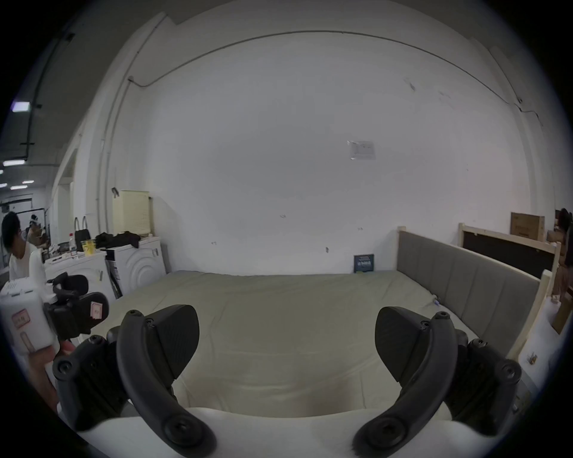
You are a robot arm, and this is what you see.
The distance between the lens and the spot at pixel (146, 202) is 1.37 m.
The distance between the lens and the spot at pixel (269, 257) is 1.38 m.
The distance between the lens and the spot at pixel (410, 249) is 0.94 m.
The distance between the lens and the spot at pixel (247, 241) is 1.39 m.
The distance between the lens and the spot at pixel (371, 294) is 0.84 m.
